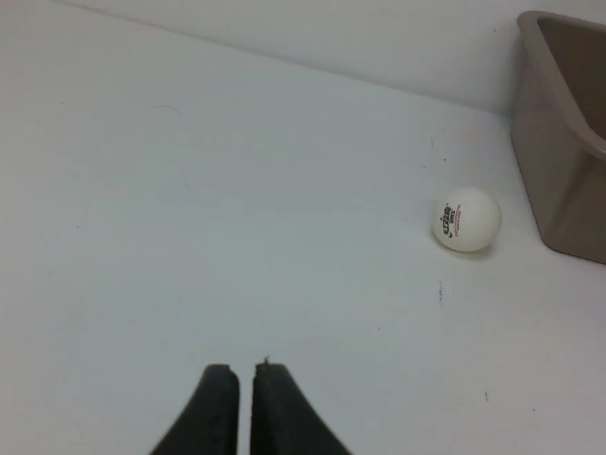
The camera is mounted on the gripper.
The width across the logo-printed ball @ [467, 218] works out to 37 millimeters.
